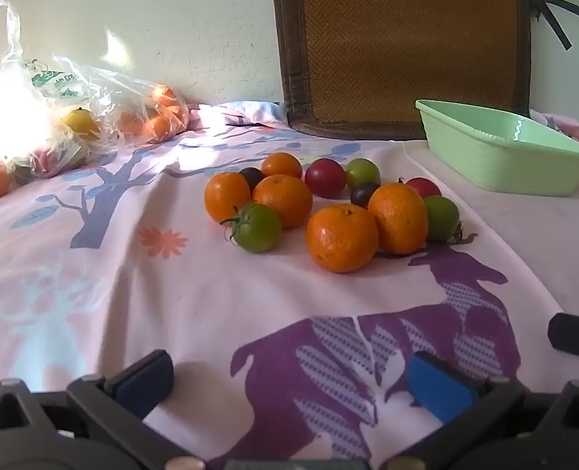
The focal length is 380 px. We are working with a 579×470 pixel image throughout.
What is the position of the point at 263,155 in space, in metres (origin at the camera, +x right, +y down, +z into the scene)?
(-0.024, -0.073, 0.338)

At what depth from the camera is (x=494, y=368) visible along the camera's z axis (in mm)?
140

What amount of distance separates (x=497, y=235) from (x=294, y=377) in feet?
0.570

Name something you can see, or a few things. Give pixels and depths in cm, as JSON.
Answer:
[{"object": "woven mat", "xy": [402, 24], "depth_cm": 42.4}, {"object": "green tomato", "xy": [259, 227], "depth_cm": 20.1}, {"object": "pink deer-print cloth", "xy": [186, 305], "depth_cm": 17.4}]

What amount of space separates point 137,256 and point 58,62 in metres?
0.331

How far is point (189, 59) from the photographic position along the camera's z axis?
1.468ft

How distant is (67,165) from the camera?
335mm

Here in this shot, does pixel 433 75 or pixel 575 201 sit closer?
pixel 575 201

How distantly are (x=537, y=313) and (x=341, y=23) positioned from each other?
41.2cm

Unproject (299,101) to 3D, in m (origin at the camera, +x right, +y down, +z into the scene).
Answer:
(0.013, -0.179, 0.477)

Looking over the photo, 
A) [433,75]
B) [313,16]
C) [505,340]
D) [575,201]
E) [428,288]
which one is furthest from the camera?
[433,75]

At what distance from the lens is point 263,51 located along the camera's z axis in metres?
0.452

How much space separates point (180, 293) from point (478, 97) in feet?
1.645

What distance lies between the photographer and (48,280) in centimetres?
18.5

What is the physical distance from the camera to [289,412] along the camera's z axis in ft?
0.420

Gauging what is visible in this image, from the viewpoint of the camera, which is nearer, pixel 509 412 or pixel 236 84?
pixel 509 412

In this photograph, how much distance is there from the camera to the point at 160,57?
440mm

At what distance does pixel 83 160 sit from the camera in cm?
34.8
